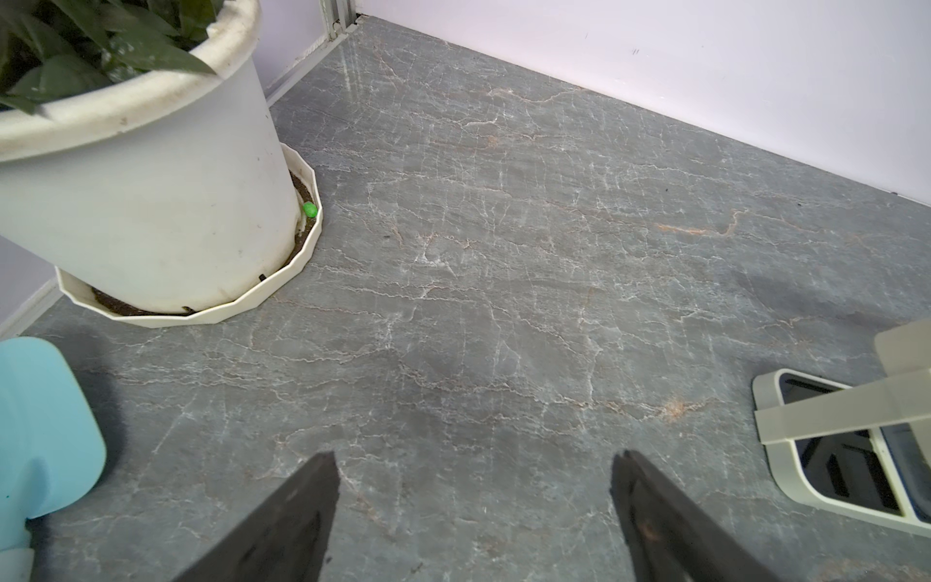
To center the gripper on the holder at pixel <830, 418>, go left or right? Reply in plain English. Answer: Right, I think.
By how much should the gripper move forward to bring its tips level with the holder at pixel <830, 418>, in inches? Reply in plain English. Answer: Something like 3 inches.
